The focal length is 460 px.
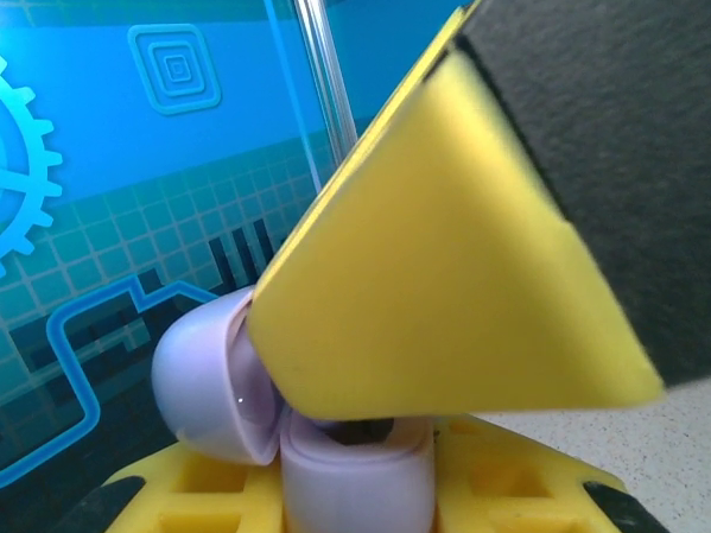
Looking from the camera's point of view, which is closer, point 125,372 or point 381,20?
point 125,372

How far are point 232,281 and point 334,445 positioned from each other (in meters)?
0.667

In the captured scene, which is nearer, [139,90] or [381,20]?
[139,90]

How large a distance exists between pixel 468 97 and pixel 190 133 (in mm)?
683

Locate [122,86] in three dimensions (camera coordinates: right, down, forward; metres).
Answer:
(-0.295, -0.229, 0.579)

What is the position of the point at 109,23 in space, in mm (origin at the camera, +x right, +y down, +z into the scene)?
(-306, -303, 566)

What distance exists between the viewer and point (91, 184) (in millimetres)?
552

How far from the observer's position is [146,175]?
603 mm

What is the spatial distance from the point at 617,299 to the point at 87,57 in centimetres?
66.5

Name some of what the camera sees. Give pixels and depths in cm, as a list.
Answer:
- lilac charging case (356, 481): 5.9 cm

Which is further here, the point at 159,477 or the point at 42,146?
the point at 42,146

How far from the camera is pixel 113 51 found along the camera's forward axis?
22.42 inches

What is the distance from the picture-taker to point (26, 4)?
50.1 centimetres

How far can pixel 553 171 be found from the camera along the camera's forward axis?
35 mm

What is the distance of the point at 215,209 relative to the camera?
681 millimetres

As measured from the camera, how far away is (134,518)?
0.061 meters

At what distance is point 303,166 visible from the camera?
81.0cm

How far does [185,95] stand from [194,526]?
0.678 metres
